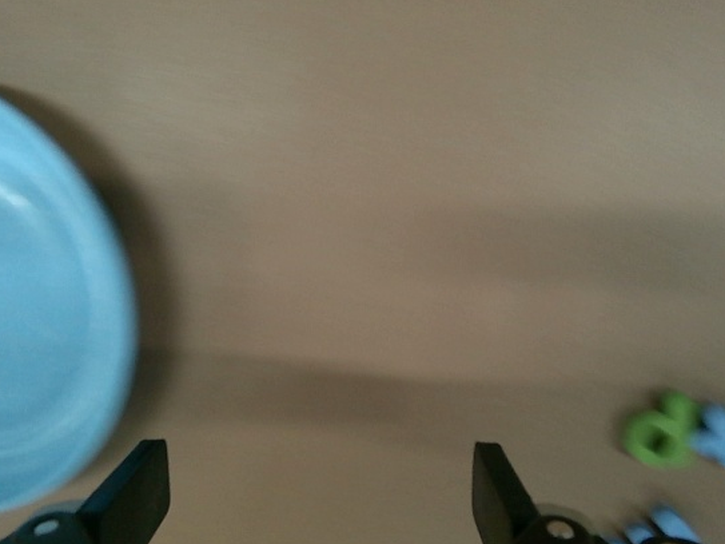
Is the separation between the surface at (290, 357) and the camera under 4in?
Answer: No
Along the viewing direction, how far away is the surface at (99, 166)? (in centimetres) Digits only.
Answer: 22.2
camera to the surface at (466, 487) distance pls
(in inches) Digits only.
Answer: 9.5
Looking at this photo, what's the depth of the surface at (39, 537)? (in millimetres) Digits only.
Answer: 99
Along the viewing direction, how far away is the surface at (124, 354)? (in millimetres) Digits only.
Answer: 226
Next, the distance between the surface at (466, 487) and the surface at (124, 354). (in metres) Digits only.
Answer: 0.167
